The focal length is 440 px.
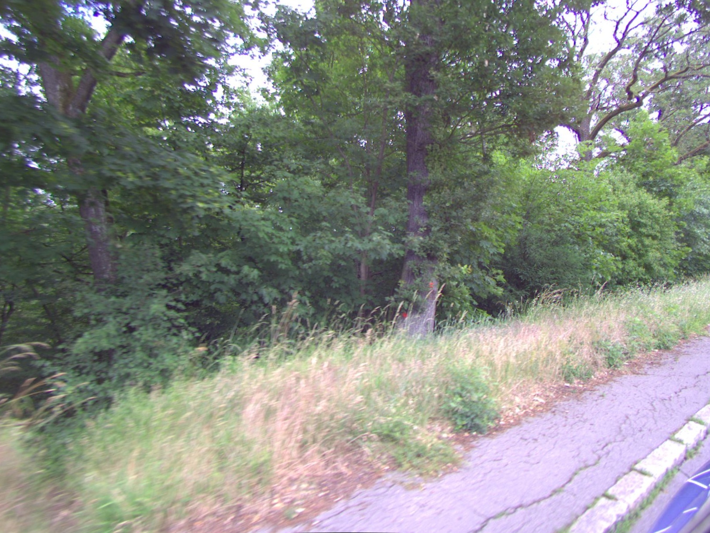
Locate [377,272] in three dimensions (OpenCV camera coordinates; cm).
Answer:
(58, 13, 1116)

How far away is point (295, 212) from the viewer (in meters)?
8.82

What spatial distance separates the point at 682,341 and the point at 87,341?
9885 millimetres

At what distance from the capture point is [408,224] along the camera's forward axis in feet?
30.4

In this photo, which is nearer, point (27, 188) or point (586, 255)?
point (27, 188)

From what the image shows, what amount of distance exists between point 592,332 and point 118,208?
22.4ft

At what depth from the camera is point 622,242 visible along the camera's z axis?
1463 cm

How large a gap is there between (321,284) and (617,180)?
13.3 m

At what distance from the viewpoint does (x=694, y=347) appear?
7.63 m

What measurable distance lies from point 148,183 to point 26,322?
11268mm

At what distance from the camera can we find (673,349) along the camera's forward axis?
24.2 ft

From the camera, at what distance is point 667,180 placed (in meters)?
16.0

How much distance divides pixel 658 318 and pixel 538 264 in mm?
4338

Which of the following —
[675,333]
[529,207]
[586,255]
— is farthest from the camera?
[529,207]

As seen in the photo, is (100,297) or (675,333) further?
(675,333)

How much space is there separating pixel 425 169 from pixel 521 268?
16.5 ft

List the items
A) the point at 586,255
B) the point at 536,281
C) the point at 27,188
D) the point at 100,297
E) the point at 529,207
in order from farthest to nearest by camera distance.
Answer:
the point at 529,207 > the point at 586,255 > the point at 536,281 > the point at 100,297 > the point at 27,188

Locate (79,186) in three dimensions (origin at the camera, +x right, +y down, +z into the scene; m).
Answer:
(-2.86, -0.80, 4.52)

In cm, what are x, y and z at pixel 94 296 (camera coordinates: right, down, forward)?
(-331, 36, 555)

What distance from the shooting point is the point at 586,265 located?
1362 centimetres

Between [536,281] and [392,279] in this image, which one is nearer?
[392,279]

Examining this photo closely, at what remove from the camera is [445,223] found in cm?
892

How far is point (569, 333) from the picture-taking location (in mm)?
6303
